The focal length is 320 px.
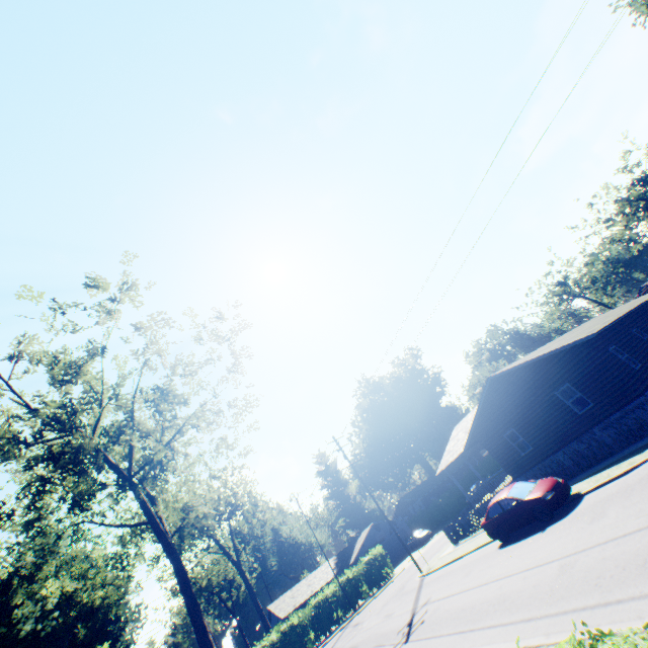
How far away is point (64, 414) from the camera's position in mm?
15461

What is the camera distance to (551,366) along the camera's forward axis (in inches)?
758

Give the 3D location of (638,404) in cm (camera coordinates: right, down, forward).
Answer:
(1598, 409, 1647)

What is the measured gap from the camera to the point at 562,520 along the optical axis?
12781mm

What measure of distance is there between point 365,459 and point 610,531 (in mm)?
66575

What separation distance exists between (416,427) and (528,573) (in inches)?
2387

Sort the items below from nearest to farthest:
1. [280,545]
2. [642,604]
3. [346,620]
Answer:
[642,604], [346,620], [280,545]

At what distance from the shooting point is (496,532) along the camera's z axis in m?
16.3

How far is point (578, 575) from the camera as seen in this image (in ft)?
27.5

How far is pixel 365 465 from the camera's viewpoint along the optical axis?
230 feet

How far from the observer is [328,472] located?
69812mm

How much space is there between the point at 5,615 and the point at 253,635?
48.1 m

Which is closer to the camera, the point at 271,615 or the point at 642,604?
the point at 642,604

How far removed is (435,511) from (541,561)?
151 ft

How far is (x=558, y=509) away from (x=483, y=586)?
5029 mm

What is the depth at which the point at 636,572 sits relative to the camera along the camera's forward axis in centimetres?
684

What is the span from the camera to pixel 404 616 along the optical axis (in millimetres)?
17188

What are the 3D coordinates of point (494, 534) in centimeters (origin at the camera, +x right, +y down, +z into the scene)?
(856, 1055, 1627)

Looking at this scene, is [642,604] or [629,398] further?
[629,398]

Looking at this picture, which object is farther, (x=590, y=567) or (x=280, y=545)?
(x=280, y=545)

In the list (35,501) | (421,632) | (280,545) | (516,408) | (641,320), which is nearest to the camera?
(421,632)

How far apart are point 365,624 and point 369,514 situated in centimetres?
4445

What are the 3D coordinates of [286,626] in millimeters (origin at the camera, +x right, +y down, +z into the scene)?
(-3624, 28844, 30922)
